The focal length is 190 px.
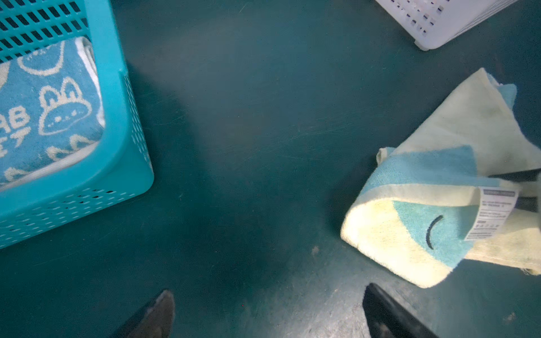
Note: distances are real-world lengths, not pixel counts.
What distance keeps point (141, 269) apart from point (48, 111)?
6.43 inches

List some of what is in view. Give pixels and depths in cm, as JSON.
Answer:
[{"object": "folded blue towel", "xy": [44, 117], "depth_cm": 17.6}]

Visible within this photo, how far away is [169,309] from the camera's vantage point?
86 millimetres

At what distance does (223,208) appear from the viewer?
195mm

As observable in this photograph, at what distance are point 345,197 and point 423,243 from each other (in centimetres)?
7.6

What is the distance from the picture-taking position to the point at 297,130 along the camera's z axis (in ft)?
0.727

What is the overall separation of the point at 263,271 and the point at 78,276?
0.171 m

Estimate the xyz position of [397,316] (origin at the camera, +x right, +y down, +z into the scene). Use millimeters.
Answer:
(47, 46, 68)

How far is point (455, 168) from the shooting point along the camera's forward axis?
7.91 inches

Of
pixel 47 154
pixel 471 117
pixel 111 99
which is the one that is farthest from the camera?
pixel 471 117

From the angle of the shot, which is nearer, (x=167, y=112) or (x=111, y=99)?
(x=111, y=99)

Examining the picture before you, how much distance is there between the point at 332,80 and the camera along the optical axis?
24.2cm

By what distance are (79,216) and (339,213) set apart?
0.253 meters

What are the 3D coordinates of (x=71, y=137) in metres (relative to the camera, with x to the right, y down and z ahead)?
(-0.173, -0.036, 0.167)

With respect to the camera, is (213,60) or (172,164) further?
(213,60)

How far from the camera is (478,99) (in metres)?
0.226

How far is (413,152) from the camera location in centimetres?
20.7

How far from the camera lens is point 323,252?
0.613 feet
